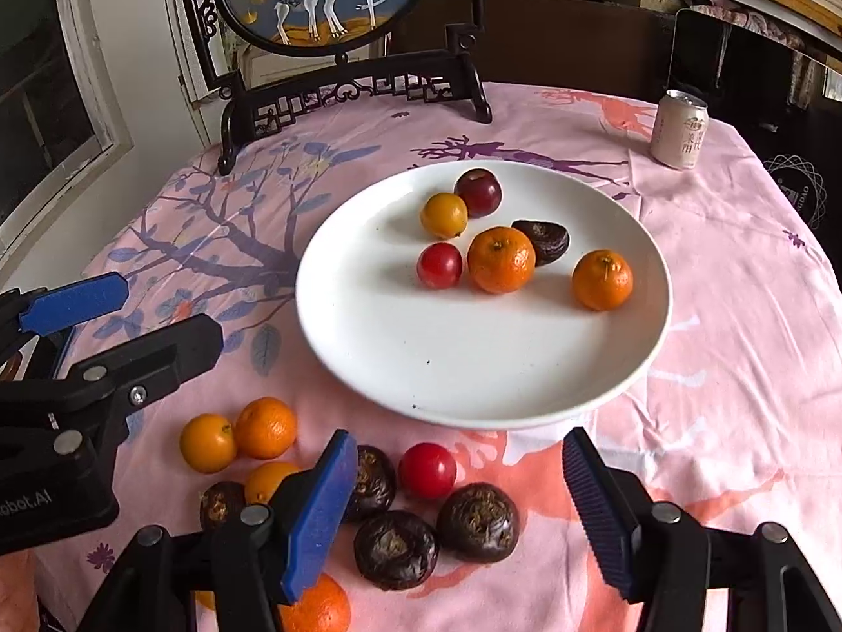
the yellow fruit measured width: 3.7 cm.
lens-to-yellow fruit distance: 29.1 cm.
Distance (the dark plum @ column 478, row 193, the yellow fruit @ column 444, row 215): 3.7 cm.
